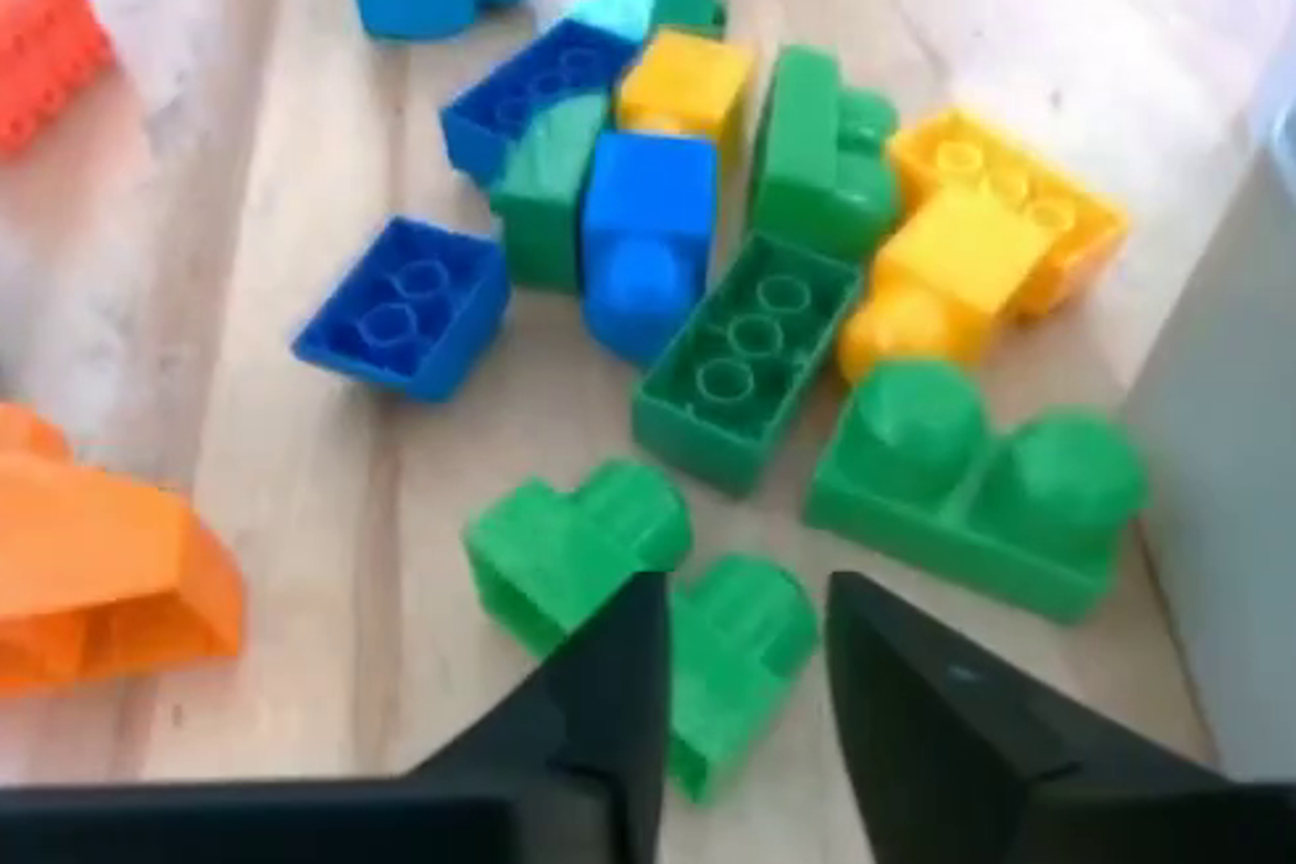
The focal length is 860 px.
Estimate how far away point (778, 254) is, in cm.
21.5
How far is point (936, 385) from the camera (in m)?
0.17
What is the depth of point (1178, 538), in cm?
17.7
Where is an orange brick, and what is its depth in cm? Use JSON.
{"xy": [27, 575], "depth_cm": 14.6}
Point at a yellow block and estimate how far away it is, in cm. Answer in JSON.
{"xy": [691, 77], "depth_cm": 23.9}
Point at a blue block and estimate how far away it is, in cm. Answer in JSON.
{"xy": [404, 327], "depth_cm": 20.2}
